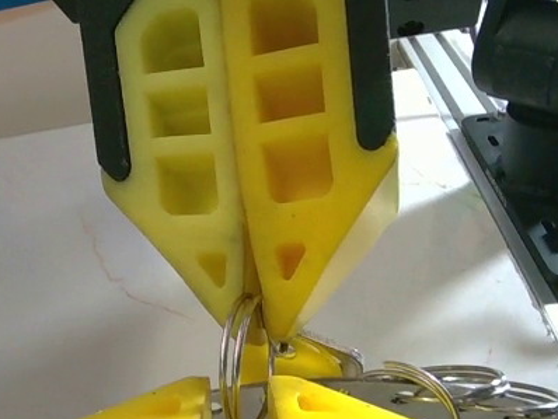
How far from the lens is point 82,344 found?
37.1 centimetres

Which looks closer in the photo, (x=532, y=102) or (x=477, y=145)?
(x=532, y=102)

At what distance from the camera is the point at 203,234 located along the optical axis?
91mm

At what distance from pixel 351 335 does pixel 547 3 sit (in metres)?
0.226

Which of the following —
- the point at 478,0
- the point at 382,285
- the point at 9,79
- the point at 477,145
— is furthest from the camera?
the point at 9,79

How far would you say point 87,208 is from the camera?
0.500 metres

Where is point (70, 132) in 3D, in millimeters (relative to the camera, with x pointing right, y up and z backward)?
(-245, 91, -628)

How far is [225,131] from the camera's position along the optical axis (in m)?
0.090

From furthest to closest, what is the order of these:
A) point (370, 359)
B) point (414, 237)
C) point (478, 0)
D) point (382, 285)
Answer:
point (414, 237), point (382, 285), point (370, 359), point (478, 0)

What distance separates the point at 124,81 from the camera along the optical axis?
9.1 centimetres

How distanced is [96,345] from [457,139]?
343 mm

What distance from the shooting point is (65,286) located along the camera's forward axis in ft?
1.378

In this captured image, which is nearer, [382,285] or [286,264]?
[286,264]

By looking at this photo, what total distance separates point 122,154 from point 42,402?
0.303 meters

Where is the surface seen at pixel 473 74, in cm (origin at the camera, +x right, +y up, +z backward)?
(12.5, 8.7, -36.8)

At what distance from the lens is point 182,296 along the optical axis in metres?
0.393

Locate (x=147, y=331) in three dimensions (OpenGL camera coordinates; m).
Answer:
(-0.090, -0.083, -0.372)

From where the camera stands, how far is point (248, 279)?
9.3cm

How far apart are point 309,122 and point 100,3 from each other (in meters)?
0.041

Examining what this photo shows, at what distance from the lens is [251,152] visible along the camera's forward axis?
89 mm

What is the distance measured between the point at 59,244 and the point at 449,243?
31.6 centimetres

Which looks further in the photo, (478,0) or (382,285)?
(382,285)

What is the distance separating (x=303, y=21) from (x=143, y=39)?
27 mm
